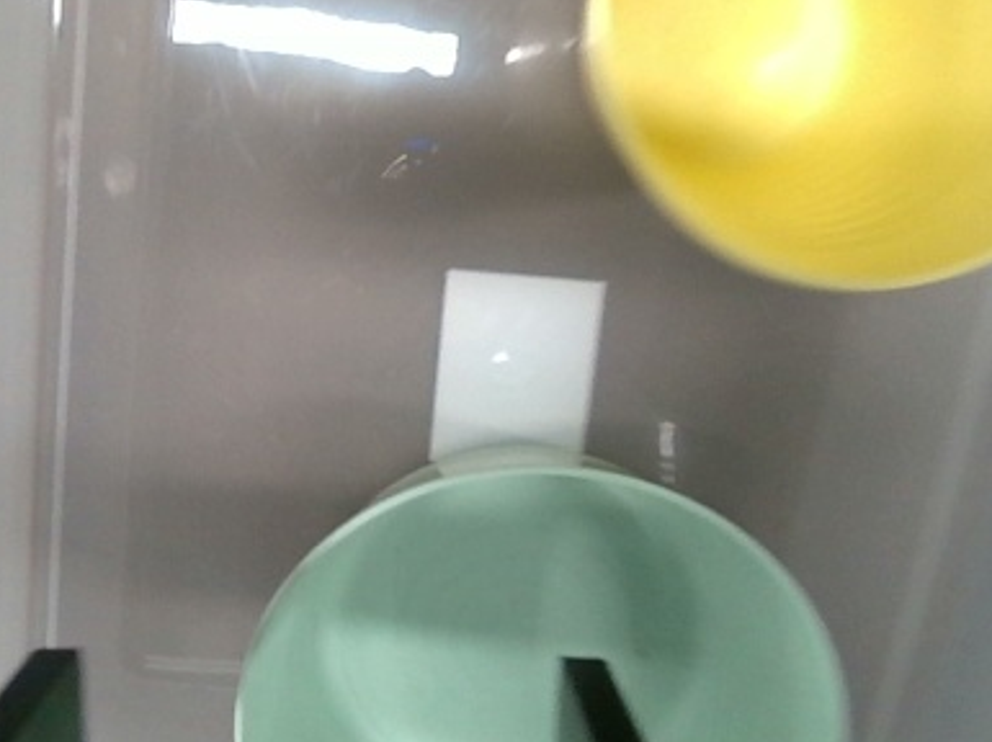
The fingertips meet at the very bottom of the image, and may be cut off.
How close are the fingertips to the mint-green bowl seen at x=403, y=668, distance-wise? Tell me briefly.

Around 86 mm to the mint-green bowl seen at x=403, y=668.

